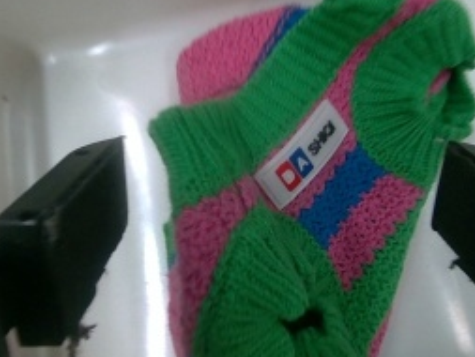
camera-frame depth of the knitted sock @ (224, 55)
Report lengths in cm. about 14.7 cm
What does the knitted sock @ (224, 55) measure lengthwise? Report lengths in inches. about 2.1 in
